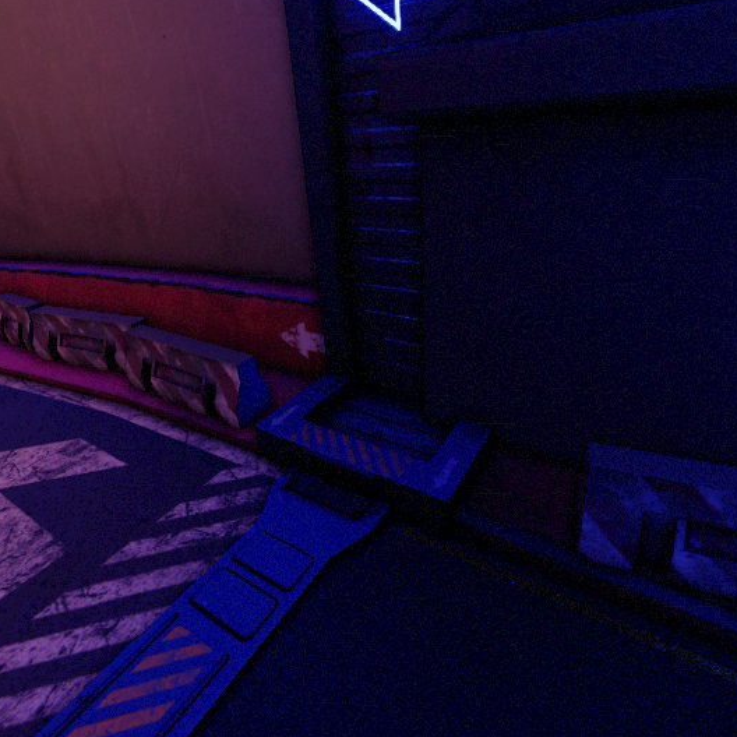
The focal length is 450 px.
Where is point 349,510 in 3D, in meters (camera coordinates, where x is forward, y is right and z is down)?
(4.52, -0.18, 1.38)

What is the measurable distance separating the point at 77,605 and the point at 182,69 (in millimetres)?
6803

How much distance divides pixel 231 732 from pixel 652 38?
5.34m

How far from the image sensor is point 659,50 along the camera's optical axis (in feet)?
9.01

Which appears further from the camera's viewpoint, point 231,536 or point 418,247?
point 418,247

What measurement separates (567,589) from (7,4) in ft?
37.4

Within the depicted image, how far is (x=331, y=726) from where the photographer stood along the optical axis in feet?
10.3

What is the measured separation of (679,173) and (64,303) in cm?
1046

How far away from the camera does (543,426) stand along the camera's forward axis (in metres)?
4.78

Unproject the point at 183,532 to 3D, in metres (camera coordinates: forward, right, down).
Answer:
(4.67, -1.86, 1.64)

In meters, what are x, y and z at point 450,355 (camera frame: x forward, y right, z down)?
(5.02, 0.93, -0.17)

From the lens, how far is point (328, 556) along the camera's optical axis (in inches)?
165

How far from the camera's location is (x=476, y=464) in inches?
186

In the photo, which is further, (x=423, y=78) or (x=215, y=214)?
(x=215, y=214)

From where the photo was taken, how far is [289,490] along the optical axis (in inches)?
193

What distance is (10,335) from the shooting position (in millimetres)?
8779

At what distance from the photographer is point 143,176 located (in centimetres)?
757

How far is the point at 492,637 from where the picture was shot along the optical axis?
3548 mm

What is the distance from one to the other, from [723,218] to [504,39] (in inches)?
82.6

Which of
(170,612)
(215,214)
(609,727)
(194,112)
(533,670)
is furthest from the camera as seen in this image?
(215,214)

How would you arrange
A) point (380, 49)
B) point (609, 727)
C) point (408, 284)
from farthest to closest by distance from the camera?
1. point (408, 284)
2. point (380, 49)
3. point (609, 727)

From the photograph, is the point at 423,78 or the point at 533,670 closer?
the point at 533,670

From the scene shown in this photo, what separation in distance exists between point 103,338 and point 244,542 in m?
4.90
